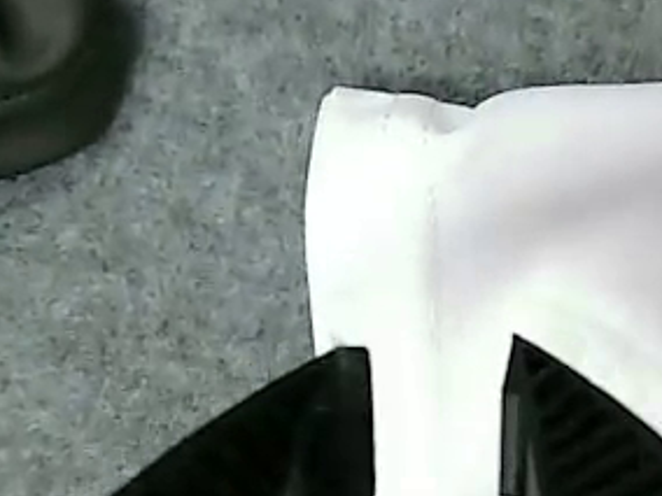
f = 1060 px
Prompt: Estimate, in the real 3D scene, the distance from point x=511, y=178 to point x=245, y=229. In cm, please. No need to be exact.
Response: 5 centimeters

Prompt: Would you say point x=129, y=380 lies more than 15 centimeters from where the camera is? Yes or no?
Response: yes

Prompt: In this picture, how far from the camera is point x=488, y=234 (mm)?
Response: 193 millimeters

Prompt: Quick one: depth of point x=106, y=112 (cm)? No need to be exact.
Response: 20 centimeters

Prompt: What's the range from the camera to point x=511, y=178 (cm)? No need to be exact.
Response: 19 centimeters

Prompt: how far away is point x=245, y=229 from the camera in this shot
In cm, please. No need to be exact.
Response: 20 centimeters

